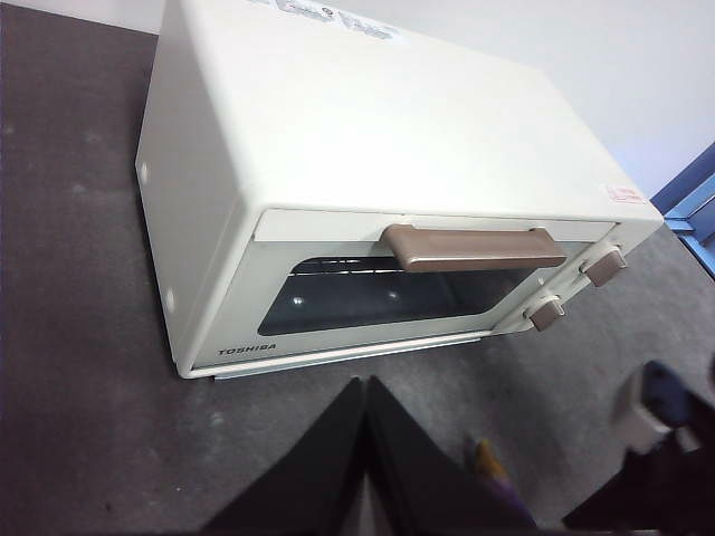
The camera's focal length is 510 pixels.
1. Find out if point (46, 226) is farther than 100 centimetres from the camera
No
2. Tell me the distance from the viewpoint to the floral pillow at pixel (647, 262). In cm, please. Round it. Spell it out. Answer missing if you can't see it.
missing
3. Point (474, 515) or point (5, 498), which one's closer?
Point (474, 515)
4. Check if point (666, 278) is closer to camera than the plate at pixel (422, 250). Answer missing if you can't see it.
missing
